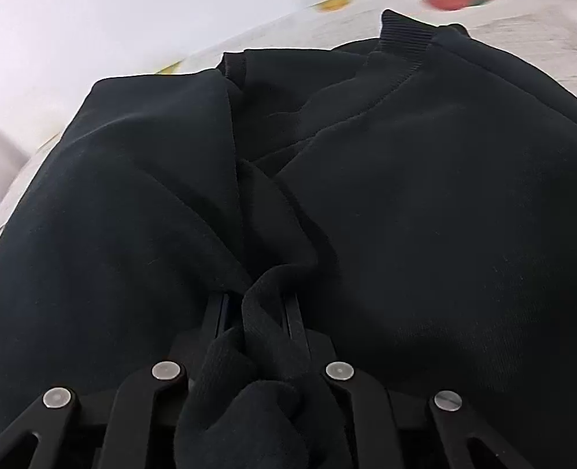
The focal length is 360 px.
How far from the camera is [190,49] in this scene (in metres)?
0.441

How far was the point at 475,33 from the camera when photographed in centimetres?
23.7

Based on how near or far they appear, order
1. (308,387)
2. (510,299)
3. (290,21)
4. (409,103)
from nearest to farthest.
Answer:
(308,387) → (510,299) → (409,103) → (290,21)

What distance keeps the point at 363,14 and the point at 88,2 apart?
369mm

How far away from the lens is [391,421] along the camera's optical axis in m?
0.064

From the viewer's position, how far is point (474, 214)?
12.6 cm

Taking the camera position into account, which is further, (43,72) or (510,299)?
(43,72)

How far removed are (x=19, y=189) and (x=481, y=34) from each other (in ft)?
2.011

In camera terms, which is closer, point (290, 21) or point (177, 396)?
point (177, 396)

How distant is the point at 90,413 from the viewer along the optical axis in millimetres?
63

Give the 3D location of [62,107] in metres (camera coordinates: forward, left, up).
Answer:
(0.476, 0.371, 0.206)

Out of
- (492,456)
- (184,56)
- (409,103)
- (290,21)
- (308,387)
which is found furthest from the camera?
(184,56)

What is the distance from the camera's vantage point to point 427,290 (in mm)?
119

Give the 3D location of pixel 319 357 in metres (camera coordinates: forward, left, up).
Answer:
(0.087, -0.008, -0.031)

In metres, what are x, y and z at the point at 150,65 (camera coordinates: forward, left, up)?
(0.450, 0.198, 0.245)

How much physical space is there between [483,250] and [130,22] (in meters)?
0.499

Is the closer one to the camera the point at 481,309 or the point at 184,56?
the point at 481,309

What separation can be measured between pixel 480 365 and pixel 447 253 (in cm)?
4.3

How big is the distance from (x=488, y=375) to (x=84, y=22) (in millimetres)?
568

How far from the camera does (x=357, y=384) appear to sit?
76mm

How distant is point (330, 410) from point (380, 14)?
37.7cm

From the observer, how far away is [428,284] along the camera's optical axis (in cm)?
12.0

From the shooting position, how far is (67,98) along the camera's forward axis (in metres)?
0.465
